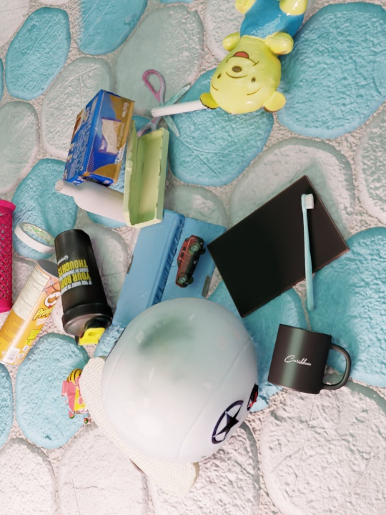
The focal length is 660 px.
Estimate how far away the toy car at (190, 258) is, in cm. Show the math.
Opposite edges: (198, 236), (178, 286)
Actual size across the line of sight ~ 9.0 cm
Size in pixels = sqrt((198 - 178)**2 + (286 - 236)**2) = 54 px
Distance from the camera = focal length * actual size / size in pixels = 660 * 9.0 / 54 = 110.0 cm
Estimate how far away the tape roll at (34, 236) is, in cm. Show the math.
Opposite edges: (14, 228), (54, 248)
Actual size across the line of sight ~ 9.3 cm
Size in pixels = sqrt((54 - 14)**2 + (248 - 228)**2) = 45 px
Distance from the camera = focal length * actual size / size in pixels = 660 * 9.3 / 45 = 136.4 cm
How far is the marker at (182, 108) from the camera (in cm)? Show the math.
Opposite edges: (150, 113), (203, 104)
Actual size across the line of sight ~ 9.8 cm
Size in pixels = sqrt((203 - 150)**2 + (113 - 104)**2) = 54 px
Distance from the camera = focal length * actual size / size in pixels = 660 * 9.8 / 54 = 119.8 cm
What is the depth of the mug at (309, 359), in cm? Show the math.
Opposite edges: (272, 353), (350, 371)
Actual size across the line of sight ~ 11.6 cm
Size in pixels = sqrt((350 - 272)**2 + (371 - 353)**2) = 80 px
Distance from the camera = focal length * actual size / size in pixels = 660 * 11.6 / 80 = 95.7 cm
